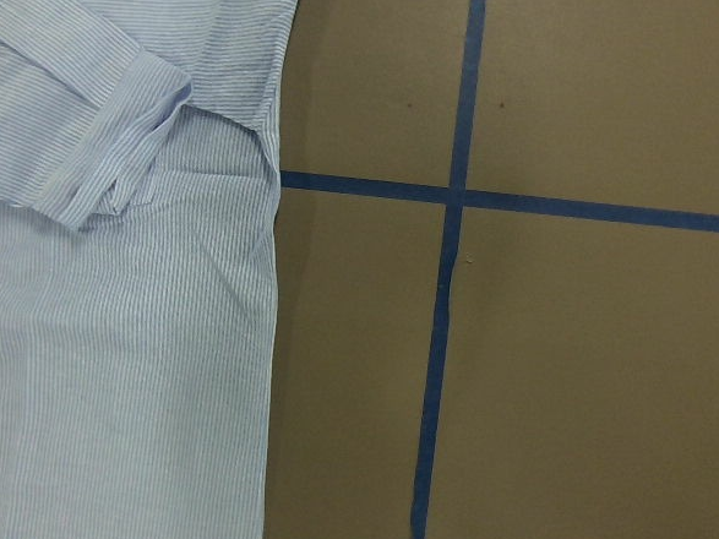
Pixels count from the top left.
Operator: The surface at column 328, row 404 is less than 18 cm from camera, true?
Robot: No.
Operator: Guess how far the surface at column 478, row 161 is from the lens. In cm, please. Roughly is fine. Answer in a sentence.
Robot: Seen from the camera, the surface at column 478, row 161 lies at a depth of 34 cm.
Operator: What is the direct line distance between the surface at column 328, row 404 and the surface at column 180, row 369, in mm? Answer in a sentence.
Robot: The surface at column 328, row 404 and the surface at column 180, row 369 sit about 92 mm from each other.
